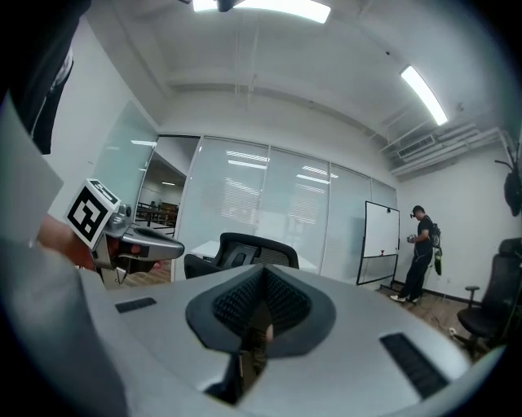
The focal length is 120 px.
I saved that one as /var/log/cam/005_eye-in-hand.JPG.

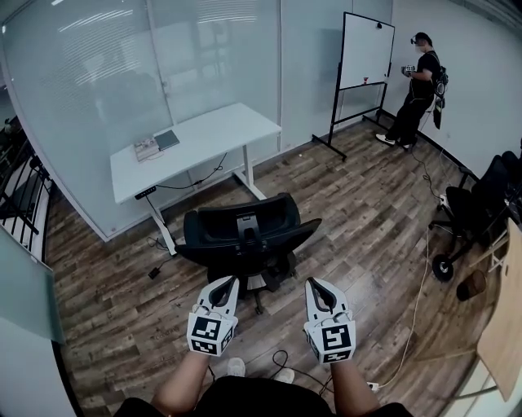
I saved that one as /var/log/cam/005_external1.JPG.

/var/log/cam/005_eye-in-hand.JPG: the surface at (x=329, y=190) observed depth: 1.85 meters
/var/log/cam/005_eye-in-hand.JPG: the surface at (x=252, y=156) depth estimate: 1.80 meters
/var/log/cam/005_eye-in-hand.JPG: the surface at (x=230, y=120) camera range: 1.83 meters
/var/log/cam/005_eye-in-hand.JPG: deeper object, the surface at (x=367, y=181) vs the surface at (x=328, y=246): the surface at (x=367, y=181)
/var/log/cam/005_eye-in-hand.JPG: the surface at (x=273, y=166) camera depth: 1.81 meters
